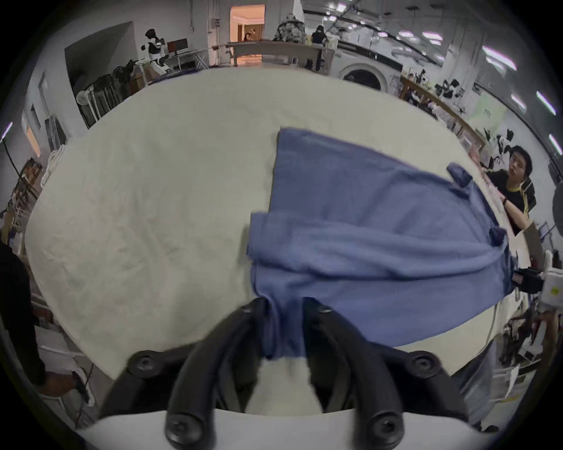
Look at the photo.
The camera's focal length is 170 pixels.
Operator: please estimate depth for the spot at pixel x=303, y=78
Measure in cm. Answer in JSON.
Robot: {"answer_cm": 49.3}
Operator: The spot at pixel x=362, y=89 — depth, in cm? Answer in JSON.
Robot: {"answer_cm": 56.7}
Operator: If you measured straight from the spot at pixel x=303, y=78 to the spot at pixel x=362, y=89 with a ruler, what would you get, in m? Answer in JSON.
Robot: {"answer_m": 0.322}
